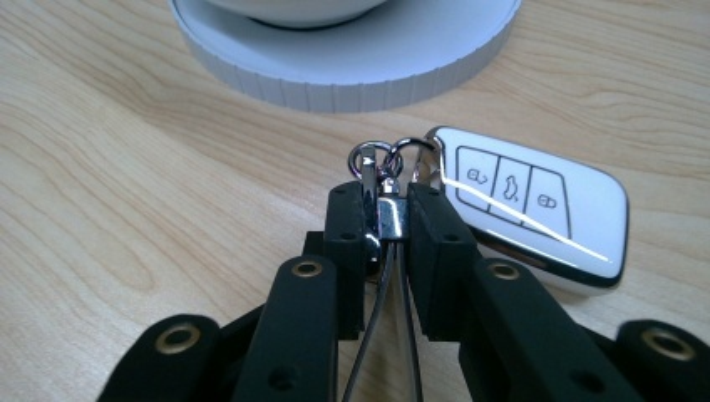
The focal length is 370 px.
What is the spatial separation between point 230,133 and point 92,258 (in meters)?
0.064

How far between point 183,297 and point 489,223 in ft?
0.318

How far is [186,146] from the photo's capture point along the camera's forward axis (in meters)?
0.141

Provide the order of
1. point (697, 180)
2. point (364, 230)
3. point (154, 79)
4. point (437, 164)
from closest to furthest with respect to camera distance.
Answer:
point (364, 230)
point (437, 164)
point (697, 180)
point (154, 79)

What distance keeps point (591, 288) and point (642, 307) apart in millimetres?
22

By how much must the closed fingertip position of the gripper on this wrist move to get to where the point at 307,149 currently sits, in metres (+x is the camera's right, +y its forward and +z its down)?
(-0.027, 0.027, -0.026)

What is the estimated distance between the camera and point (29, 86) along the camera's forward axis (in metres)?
0.157

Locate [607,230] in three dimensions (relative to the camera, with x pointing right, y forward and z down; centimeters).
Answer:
(7.3, 10.4, 0.9)

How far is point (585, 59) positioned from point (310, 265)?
0.160 metres

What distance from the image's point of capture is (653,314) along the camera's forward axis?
0.110 m

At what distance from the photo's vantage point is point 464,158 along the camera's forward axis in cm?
11.6

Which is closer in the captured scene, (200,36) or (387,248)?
(387,248)

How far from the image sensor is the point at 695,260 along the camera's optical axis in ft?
0.384

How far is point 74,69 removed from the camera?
16.2 centimetres

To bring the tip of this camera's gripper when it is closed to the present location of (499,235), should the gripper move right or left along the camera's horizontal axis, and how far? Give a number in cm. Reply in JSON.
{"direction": "right", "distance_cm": 3.4}

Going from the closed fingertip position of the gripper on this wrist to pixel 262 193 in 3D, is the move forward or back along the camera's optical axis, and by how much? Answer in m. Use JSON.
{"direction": "forward", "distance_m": 0.019}

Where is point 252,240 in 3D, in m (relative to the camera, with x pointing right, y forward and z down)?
(-0.034, 0.123, 0.013)

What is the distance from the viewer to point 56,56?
16.6 cm

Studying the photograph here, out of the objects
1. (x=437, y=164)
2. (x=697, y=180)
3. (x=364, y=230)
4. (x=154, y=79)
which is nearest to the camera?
(x=364, y=230)

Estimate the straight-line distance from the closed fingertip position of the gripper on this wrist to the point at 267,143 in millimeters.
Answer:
59

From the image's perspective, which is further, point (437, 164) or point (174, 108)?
point (174, 108)

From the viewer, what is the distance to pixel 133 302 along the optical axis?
11.4 cm

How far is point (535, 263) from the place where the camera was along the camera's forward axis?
106mm

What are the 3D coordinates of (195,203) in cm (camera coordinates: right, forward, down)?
(-5.7, 13.0, 0.1)

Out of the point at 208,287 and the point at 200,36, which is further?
the point at 200,36

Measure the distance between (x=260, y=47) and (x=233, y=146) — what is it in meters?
0.042
